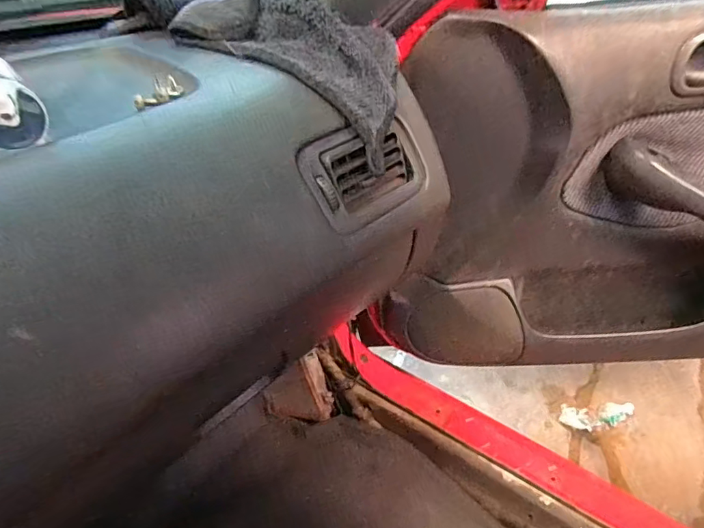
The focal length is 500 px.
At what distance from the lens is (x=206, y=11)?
0.449m

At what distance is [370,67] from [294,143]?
10.3cm

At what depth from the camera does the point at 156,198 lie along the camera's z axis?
1.096ft

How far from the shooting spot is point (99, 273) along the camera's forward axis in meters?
0.303

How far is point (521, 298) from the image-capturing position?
0.798 m

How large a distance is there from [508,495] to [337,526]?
0.863 feet

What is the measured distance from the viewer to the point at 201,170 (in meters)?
0.357

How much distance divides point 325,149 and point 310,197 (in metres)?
0.043

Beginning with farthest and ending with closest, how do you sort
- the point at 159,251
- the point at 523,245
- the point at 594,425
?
the point at 594,425 → the point at 523,245 → the point at 159,251

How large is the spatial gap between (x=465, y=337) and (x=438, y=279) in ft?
0.382

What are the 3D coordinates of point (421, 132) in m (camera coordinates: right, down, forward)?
(0.065, -0.118, 0.465)

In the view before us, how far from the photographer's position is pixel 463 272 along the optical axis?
29.12 inches

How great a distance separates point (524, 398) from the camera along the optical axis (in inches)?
44.95

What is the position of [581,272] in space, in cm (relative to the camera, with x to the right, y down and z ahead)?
(36.2, 1.4, 75.5)

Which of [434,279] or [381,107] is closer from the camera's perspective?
[381,107]

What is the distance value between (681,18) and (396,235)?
406 millimetres

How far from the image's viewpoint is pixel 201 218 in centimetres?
34.8

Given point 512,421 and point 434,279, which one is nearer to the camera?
point 434,279

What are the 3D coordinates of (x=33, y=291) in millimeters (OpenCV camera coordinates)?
(-166, 16, 285)

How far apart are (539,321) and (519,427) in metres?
0.368

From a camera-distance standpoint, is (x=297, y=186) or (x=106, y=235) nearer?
(x=106, y=235)

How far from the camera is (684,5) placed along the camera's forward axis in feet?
1.764

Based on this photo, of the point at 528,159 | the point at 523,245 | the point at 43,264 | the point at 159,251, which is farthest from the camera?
the point at 523,245
